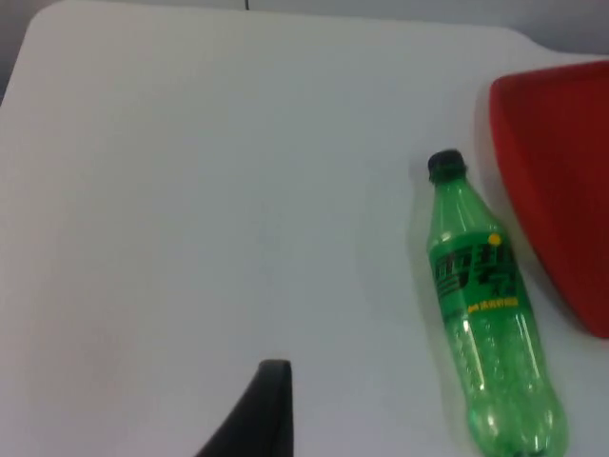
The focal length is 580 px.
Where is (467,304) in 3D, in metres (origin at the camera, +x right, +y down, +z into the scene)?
(0.114, 0.047, 0.419)

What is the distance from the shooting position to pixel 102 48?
573mm

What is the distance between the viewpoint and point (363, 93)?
21.96 inches

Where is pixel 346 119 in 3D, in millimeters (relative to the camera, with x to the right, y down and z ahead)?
(36, -111, 545)

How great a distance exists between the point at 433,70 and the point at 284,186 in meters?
0.194

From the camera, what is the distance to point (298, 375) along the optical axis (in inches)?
17.34

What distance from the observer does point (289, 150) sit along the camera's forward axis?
528 millimetres

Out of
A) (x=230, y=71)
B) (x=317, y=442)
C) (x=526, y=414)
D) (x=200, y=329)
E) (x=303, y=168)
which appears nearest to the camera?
(x=526, y=414)

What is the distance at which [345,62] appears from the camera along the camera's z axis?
0.574m

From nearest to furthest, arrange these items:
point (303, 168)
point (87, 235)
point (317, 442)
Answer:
point (317, 442) < point (87, 235) < point (303, 168)

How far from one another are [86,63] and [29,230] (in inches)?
7.10

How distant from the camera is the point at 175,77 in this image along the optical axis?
1.838ft

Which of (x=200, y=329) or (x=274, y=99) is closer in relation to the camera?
(x=200, y=329)

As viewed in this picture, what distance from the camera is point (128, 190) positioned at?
505 mm

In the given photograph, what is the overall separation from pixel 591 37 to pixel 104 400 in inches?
22.57

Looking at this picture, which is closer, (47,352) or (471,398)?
(471,398)

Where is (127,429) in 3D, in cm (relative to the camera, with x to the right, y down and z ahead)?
(-12.9, 13.6, 42.0)

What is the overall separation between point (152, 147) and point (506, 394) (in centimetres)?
35.5

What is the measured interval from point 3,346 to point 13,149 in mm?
180

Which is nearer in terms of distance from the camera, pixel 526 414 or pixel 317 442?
pixel 526 414

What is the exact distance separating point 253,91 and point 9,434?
349 millimetres

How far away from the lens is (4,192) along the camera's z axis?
1.641 ft

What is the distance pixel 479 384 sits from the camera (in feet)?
1.331
